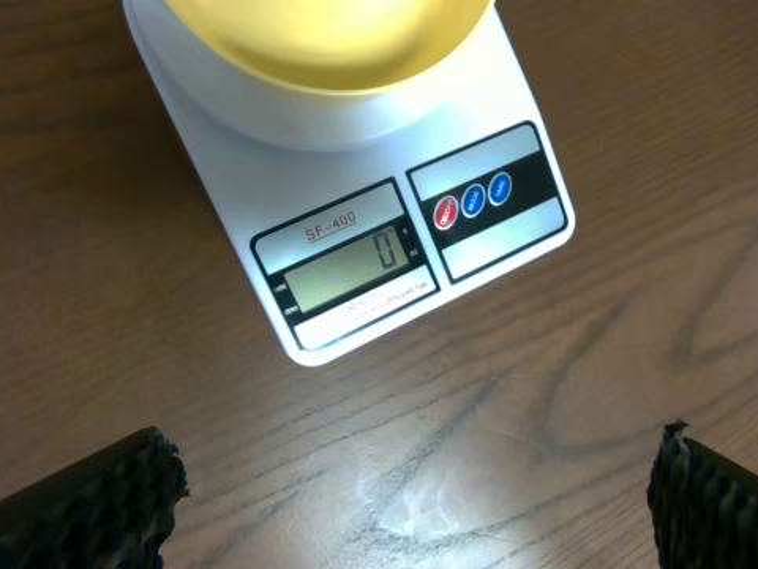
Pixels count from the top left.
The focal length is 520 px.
(1) Estimate the actual length of the display. A rough figure will do.
Solution: 5 cm
